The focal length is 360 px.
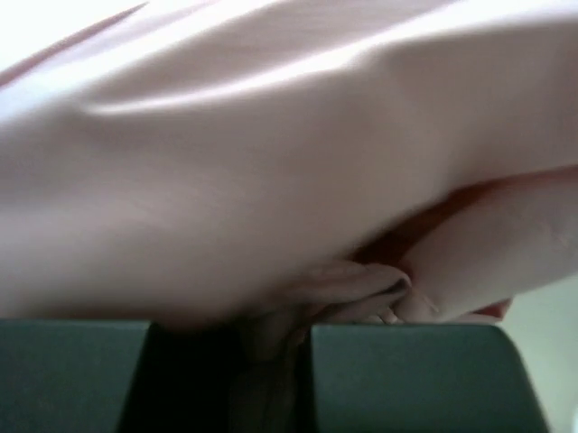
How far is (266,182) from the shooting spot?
2.45 inches

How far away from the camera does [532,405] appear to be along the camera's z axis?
0.03 metres

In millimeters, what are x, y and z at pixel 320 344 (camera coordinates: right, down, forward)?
(3, 11, 32)

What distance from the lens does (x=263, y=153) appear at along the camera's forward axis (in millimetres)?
61

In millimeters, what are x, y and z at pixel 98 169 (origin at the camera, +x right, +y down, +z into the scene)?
(-33, -9, 60)

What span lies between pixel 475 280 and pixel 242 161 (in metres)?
0.06

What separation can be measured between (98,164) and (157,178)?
0.01 meters

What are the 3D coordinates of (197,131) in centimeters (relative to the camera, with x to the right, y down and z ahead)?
(-1.6, -1.5, 6.0)

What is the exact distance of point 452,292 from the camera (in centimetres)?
8.0

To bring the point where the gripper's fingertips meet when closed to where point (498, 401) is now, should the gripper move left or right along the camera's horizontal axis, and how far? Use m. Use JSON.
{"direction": "right", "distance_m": 0.024}

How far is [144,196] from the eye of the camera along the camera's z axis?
0.06 meters

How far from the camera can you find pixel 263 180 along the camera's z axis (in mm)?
62

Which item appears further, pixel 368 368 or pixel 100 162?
pixel 100 162

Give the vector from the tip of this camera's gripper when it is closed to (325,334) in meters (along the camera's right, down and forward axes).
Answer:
(0.010, -0.006, -0.116)

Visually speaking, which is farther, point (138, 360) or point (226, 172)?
point (226, 172)

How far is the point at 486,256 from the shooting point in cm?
7.9

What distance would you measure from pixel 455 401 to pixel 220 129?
0.166 feet

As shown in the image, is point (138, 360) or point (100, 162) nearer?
point (138, 360)

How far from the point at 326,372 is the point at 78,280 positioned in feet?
0.15

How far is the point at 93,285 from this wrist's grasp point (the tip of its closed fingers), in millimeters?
96

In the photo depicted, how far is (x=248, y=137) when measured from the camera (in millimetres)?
61

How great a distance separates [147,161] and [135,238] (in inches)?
0.53

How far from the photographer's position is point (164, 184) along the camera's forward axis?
0.06 meters
